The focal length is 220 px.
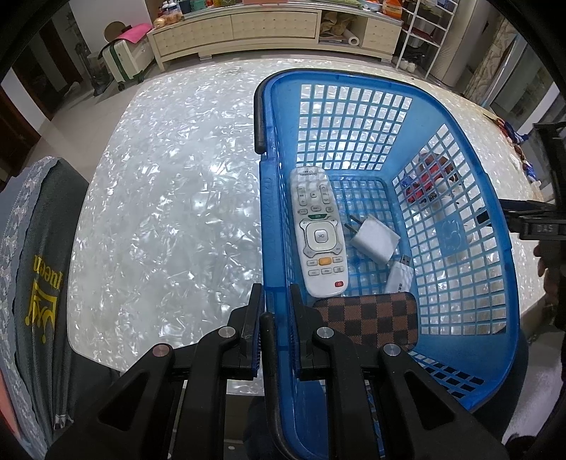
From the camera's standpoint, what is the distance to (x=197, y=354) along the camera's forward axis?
0.062 meters

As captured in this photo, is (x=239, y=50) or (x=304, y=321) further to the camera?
(x=239, y=50)

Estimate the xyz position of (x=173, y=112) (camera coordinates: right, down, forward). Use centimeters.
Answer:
(-18.5, -21.4, 30.3)

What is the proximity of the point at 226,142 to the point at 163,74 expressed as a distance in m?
1.517

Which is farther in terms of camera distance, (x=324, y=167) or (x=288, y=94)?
(x=324, y=167)

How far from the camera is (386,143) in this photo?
0.202m

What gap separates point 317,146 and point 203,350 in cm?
20.4

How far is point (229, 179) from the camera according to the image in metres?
0.254

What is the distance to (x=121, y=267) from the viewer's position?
217mm

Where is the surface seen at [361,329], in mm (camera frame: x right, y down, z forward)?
(74, 85, 172)

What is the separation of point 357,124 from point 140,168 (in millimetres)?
291

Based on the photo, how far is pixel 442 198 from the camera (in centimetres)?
16.3

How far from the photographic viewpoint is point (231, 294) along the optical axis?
211mm

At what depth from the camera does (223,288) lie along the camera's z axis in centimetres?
21.3

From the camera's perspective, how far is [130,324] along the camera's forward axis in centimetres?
19.5

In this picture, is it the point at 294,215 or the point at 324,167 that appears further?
the point at 324,167

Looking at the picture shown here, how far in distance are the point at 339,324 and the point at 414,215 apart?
14.3cm

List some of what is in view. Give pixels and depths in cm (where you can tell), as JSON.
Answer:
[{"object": "pearly white table", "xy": [169, 212], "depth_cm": 24.0}, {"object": "blue basket", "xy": [502, 247]}, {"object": "suitcase", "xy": [123, 59]}, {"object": "cream cabinet", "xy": [247, 25]}, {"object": "white USB stick", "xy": [399, 278], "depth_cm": 20.1}, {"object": "white remote", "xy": [318, 233], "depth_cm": 19.9}]
